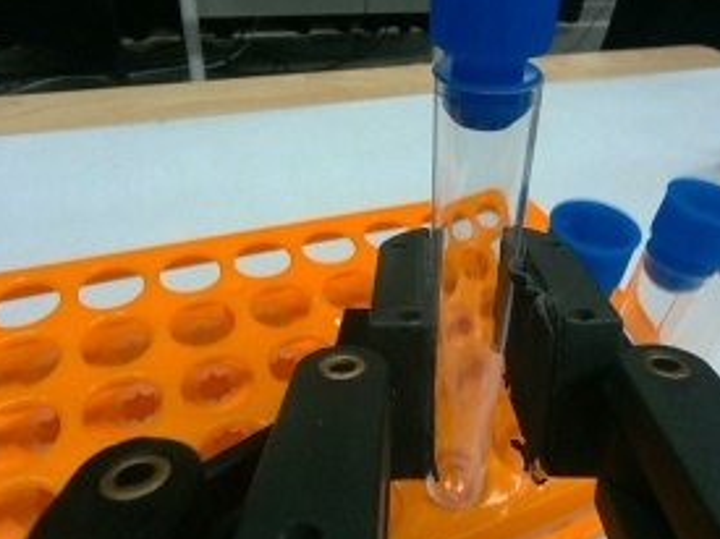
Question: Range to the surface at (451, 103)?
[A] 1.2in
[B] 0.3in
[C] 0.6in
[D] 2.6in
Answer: [D] 2.6in

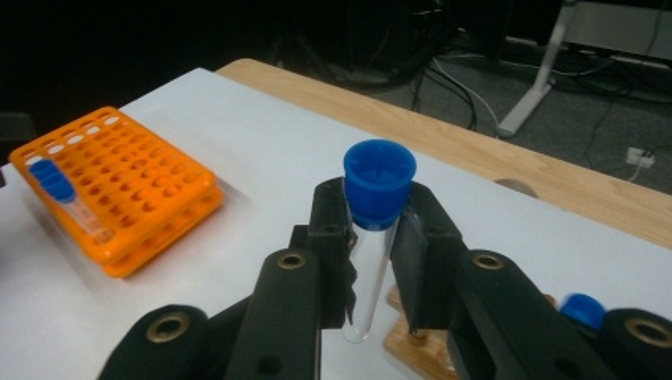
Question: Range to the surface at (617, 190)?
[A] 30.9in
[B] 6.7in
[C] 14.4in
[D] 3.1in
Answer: [C] 14.4in

